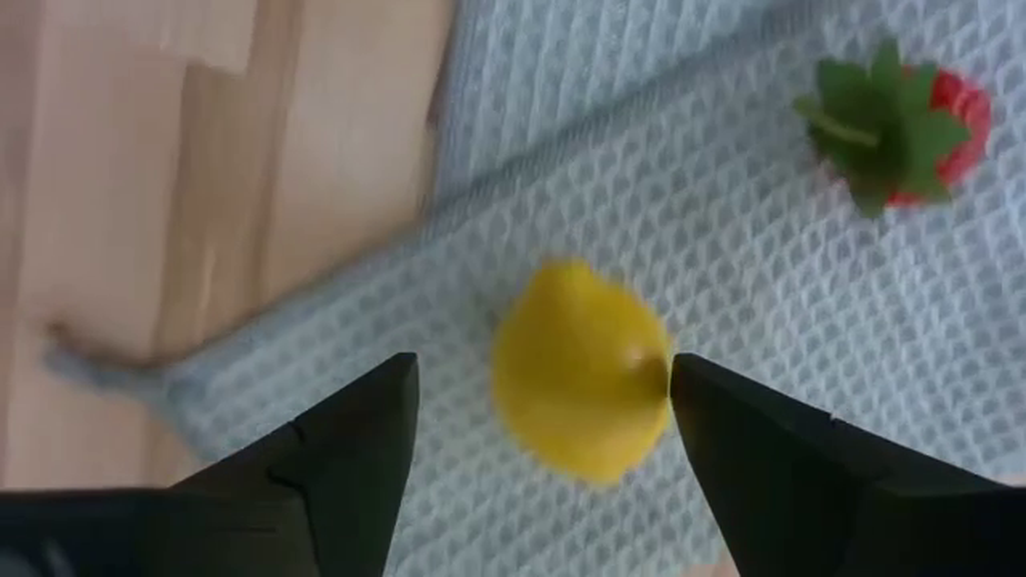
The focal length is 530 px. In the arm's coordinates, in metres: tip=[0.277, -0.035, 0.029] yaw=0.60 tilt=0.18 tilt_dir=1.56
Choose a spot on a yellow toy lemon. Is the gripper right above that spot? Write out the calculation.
Yellow toy lemon: pixel (581, 372)
Spot straight below the gripper: (548, 355)
Error right in the image: about 0.007 m
Error up in the image: about -0.002 m
Image right, in the arm's axes = (cos(yaw), sin(yaw)) = (cos(0.60), sin(0.60)) = (0.825, 0.565)
Image up, in the arm's axes = (-sin(yaw), cos(yaw)) = (-0.565, 0.825)
Move = error right * image right + error up * image up = 0.007 * (0.825, 0.565) + (-0.002) * (-0.565, 0.825) = (0.007, 0.002) m
New position = tip + move = (0.277, -0.035) + (0.007, 0.002) = (0.284, -0.033) m
Length of the move = sqrt(0.007^2 + 0.002^2) = 0.007 m
Lined up (within 0.02 m)? 0.007 < 0.02, so yes
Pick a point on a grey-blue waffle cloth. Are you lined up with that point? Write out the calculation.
Grey-blue waffle cloth: pixel (770, 273)
Spot straight below the gripper: (548, 355)
Error right in the image: about 0.076 m
Error up in the image: about 0.012 m
Image right, in the arm's axes = (cos(yaw), sin(yaw)) = (cos(0.60), sin(0.60)) = (0.825, 0.565)
Image up, in the arm's axes = (-sin(yaw), cos(yaw)) = (-0.565, 0.825)
Move = error right * image right + error up * image up = 0.076 * (0.825, 0.565) + 0.012 * (-0.565, 0.825) = (0.056, 0.053) m
New position = tip + move = (0.277, -0.035) + (0.056, 0.053) = (0.333, 0.018) m
Length of the move = sqrt(0.056^2 + 0.053^2) = 0.077 m
Lined up (within 0.02 m)? 0.077 >= 0.02, so no
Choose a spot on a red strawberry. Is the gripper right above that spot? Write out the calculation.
Red strawberry: pixel (893, 116)
Spot straight below the gripper: (548, 355)
Error right in the image: about 0.088 m
Error up in the image: about 0.056 m
Image right, in the arm's axes = (cos(yaw), sin(yaw)) = (cos(0.60), sin(0.60)) = (0.825, 0.565)
Image up, in the arm's axes = (-sin(yaw), cos(yaw)) = (-0.565, 0.825)
Move = error right * image right + error up * image up = 0.088 * (0.825, 0.565) + 0.056 * (-0.565, 0.825) = (0.041, 0.096) m
New position = tip + move = (0.277, -0.035) + (0.041, 0.096) = (0.318, 0.061) m
Length of the move = sqrt(0.041^2 + 0.096^2) = 0.104 m
Lined up (within 0.02 m)? 0.104 >= 0.02, so no
